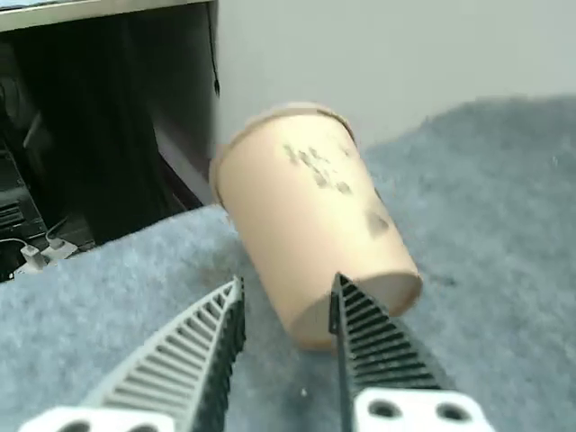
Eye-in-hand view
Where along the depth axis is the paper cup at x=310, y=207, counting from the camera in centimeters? 14.0
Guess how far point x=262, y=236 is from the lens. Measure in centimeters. 14.7
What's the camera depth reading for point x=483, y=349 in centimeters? 15.9
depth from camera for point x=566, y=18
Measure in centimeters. 27.4
